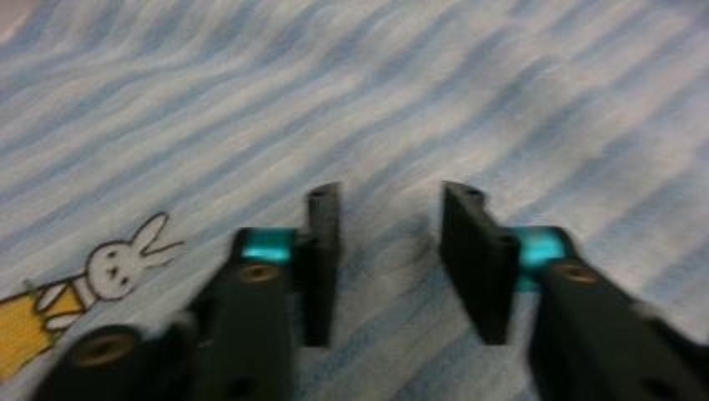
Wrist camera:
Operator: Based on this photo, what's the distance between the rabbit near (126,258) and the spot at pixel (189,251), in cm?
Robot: I'd say 2.3 cm.
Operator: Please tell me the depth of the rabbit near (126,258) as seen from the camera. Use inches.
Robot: The rabbit near (126,258) sits about 4.4 in away.
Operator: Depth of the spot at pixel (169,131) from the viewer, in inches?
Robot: About 5.3 in.
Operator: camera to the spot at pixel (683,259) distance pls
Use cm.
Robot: Estimated at 11.2 cm.
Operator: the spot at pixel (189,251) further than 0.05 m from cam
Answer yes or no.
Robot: Yes.
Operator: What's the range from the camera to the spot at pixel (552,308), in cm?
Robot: Approximately 6.1 cm.
